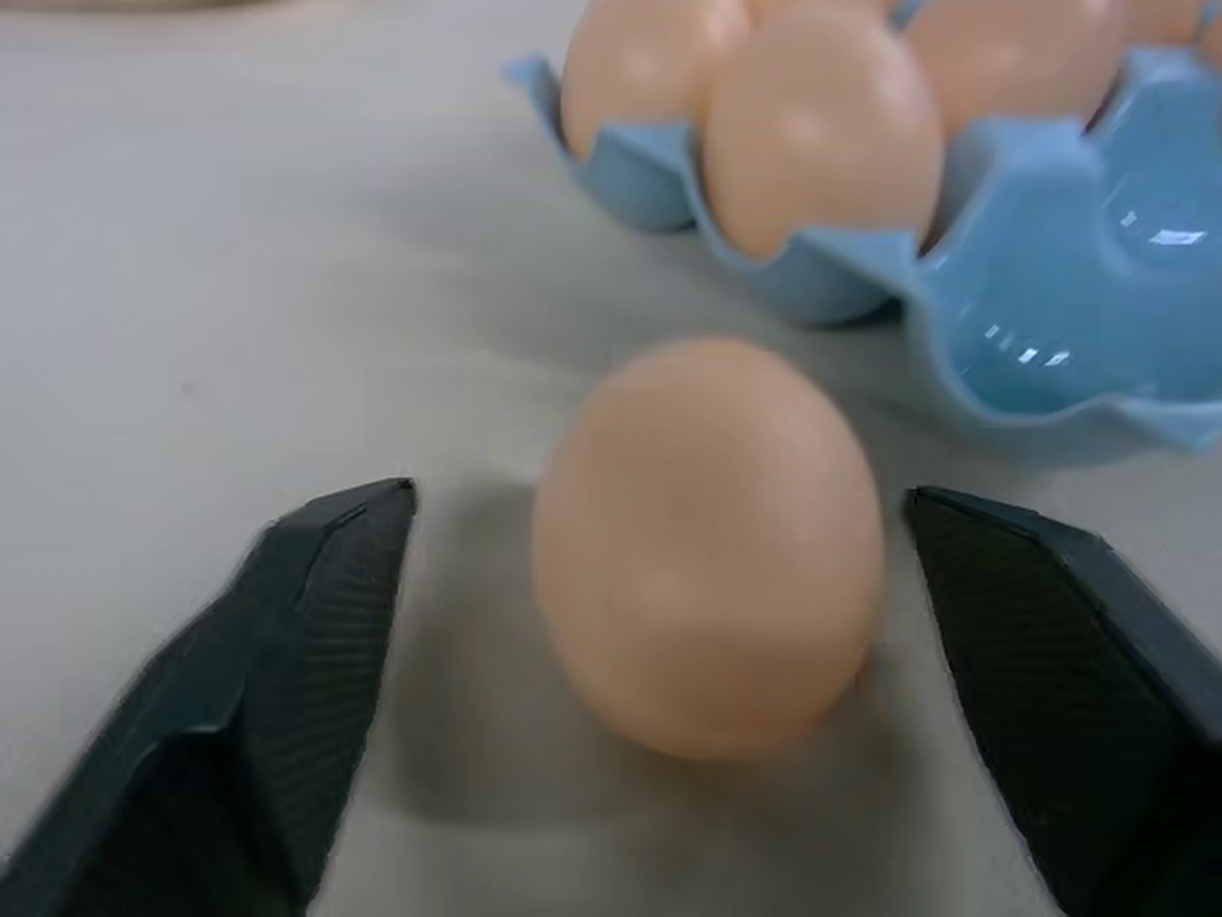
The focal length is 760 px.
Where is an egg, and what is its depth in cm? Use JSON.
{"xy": [711, 530], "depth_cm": 7.7}
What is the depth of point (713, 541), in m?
0.077
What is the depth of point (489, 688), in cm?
9.6
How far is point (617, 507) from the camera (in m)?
0.082
